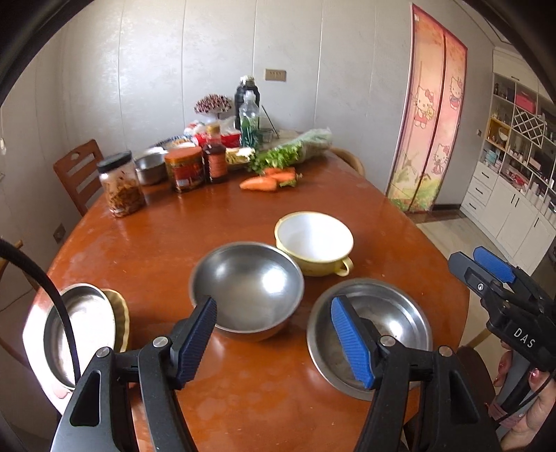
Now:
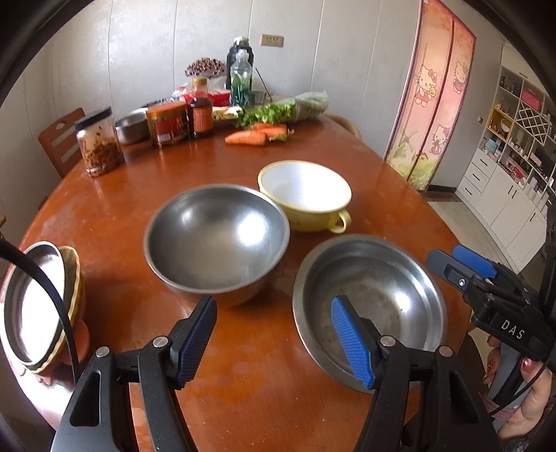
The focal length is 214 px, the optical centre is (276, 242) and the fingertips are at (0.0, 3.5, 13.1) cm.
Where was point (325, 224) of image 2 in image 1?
[332, 269]
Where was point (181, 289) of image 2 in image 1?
[220, 328]
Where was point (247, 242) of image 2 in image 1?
[271, 291]
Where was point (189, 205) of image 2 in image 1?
[222, 261]
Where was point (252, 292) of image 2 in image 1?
[276, 330]
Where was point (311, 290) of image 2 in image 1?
[321, 325]
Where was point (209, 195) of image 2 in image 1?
[236, 251]
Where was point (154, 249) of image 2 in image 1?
[197, 298]
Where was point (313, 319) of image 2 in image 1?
[323, 347]
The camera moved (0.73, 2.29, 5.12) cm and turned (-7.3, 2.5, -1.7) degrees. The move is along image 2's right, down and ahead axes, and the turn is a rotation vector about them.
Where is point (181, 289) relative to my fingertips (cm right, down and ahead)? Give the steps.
In image 1: (220, 328)
Lens distortion: too large to triangulate
Depth by eye ≈ 12.1 cm
Right of the camera ≈ -5.9 cm
Down from the camera ≈ 2.9 cm
Offset = (right, down, depth) − fingertips = (-5.9, 2.9, 12.1) − (0.0, 3.5, 13.1) = (-5.9, -0.6, -1.0) cm
Between the fingers? no
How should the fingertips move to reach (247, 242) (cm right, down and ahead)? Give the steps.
In image 1: (271, 291)
Lens distortion: small
Without the rotation = (271, 291) rotated by (7.3, -2.5, 1.7) degrees = (261, 263)
Shift in y = 263 − 242 = 21 px
Pixels from centre = 263 − 242 = 21 px
Depth = (focal length × move down − pixels from centre × move ahead) ÷ shift = (214 × 2.29 − 21 × 5.12) ÷ 21 = (490.06 − 107.52) ÷ 21 = 382.54 ÷ 21 = 18.2 cm
Right of the camera = (x − centre x) × depth ÷ focal length = (247 − 276) × 18.2 ÷ 214 = -2.5 cm
Down from the camera = (y − centre y) × depth ÷ focal length = (242 − 242) × 18.2 ÷ 214 = 0.0 cm
Offset = (right, down, depth) − fingertips = (-2.5, 0.0, 18.2) − (0.0, 3.5, 13.1) = (-2.5, -3.5, 5.1) cm
Between the fingers? no
